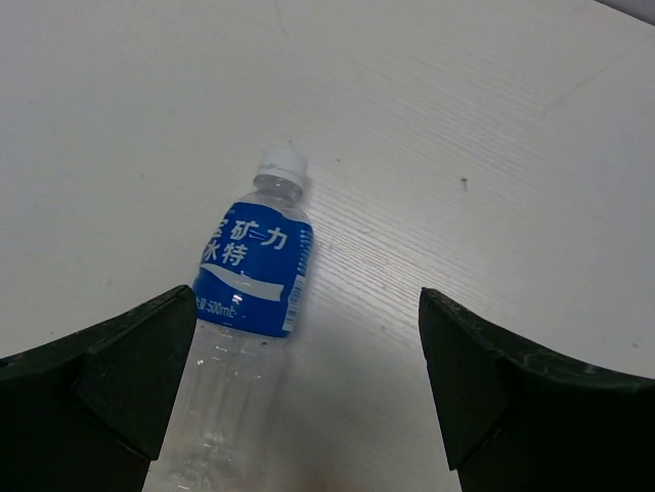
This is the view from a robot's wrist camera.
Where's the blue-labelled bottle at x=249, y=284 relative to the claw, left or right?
Left.
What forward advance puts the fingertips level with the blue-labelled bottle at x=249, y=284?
0.040m.
